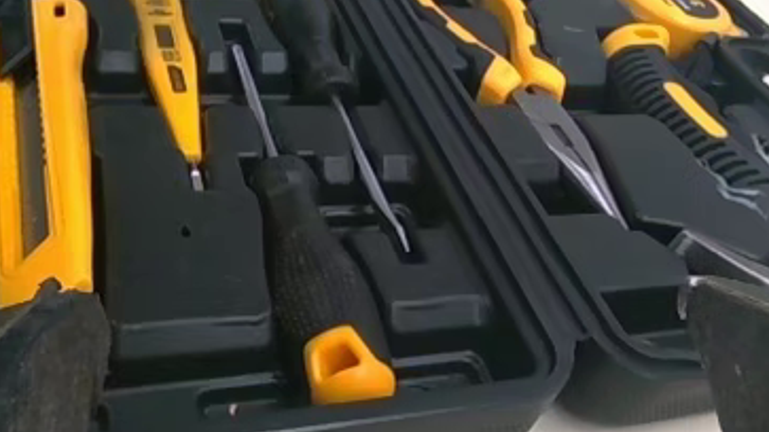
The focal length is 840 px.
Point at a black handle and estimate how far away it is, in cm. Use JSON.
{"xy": [295, 11], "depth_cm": 31.5}
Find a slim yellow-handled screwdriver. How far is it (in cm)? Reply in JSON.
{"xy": [164, 37], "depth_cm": 29.5}
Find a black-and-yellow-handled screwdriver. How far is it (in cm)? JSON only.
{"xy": [325, 303], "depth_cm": 21.3}
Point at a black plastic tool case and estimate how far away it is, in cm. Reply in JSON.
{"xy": [522, 282], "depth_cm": 23.1}
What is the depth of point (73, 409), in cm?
8.8
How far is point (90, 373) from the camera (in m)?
0.096
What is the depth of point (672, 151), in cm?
29.9
